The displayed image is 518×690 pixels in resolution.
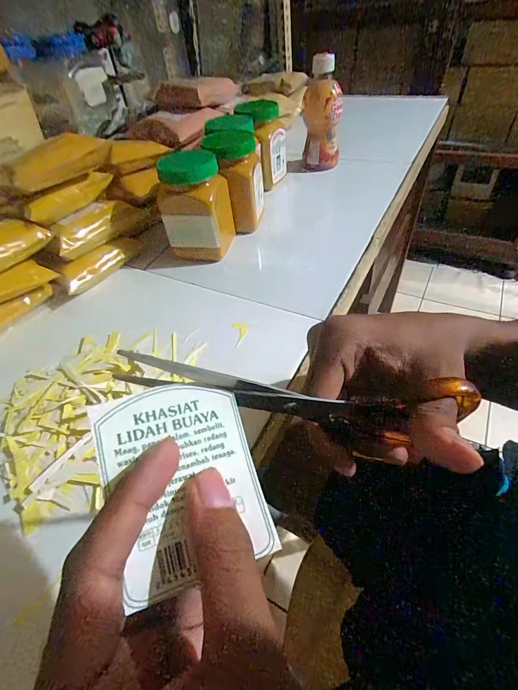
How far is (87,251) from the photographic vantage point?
366 millimetres

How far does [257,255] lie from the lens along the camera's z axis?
0.61 metres

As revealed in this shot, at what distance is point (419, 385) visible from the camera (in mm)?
173

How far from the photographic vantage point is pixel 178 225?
37.6 centimetres

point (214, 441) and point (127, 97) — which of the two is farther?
point (127, 97)

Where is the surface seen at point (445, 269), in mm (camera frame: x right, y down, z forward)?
(839, -341, 1509)

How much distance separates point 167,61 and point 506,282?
151.8 centimetres

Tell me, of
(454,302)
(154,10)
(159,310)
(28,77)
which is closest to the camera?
(159,310)

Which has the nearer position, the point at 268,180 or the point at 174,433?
the point at 174,433

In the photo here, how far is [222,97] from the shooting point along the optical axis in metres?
0.55

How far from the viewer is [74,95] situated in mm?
753

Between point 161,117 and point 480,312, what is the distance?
1.35m

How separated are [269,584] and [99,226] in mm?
826

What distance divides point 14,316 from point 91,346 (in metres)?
0.10

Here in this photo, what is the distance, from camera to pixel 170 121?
495mm

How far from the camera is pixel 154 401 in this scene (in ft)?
0.44

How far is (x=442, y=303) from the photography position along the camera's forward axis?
1384 mm

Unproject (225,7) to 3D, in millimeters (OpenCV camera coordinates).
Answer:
(-115, -1152, 1143)

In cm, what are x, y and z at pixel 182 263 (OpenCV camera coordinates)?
(-9.4, -10.0, 41.2)

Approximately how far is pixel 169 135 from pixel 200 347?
382 mm

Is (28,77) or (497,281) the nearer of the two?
(28,77)

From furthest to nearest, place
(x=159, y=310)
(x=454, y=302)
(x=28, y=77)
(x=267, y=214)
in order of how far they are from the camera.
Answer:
(x=454, y=302) > (x=28, y=77) > (x=267, y=214) > (x=159, y=310)

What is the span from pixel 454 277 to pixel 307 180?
4.011ft
